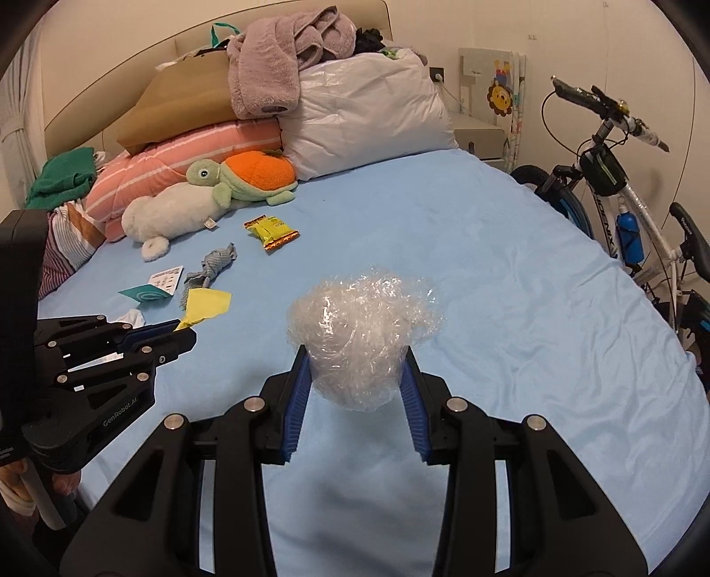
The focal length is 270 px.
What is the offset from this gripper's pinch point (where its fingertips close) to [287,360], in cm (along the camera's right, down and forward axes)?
(-7.7, 4.8, 16.5)

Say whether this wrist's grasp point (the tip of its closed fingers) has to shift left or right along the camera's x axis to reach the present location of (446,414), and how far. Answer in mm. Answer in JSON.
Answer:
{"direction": "right", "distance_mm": 27}

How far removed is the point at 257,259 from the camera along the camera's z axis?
43.0 cm

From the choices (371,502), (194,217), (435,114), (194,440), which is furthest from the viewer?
(435,114)

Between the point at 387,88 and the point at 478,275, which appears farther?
the point at 387,88

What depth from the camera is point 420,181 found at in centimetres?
57.2

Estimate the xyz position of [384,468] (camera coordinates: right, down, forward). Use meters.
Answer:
(0.026, 0.164, 0.204)

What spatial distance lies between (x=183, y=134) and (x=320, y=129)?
364 mm

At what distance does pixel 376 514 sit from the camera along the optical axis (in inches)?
6.74

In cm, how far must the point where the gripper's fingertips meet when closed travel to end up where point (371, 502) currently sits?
15.9

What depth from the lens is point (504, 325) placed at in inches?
11.68

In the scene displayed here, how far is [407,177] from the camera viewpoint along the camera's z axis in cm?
58.8

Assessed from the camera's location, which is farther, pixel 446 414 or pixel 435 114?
pixel 435 114

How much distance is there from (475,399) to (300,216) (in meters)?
0.431

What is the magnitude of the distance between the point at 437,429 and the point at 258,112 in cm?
62.5

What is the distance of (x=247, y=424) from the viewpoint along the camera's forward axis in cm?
6.7

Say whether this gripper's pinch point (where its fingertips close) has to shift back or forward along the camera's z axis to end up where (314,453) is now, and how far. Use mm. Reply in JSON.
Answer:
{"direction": "forward", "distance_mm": 90}

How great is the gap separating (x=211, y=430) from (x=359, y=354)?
7.0cm

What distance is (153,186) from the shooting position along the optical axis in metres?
0.514

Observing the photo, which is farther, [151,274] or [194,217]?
[194,217]

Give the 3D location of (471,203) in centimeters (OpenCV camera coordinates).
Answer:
(23.2, -16.5, 49.5)

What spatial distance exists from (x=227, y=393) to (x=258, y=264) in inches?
8.59

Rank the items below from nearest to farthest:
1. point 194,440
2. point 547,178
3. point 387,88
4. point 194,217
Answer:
point 194,440, point 194,217, point 387,88, point 547,178

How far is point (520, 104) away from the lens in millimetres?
909

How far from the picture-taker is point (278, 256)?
42.9cm

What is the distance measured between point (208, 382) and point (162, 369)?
0.087 m

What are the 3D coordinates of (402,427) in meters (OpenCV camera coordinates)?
(0.045, 0.134, 0.231)
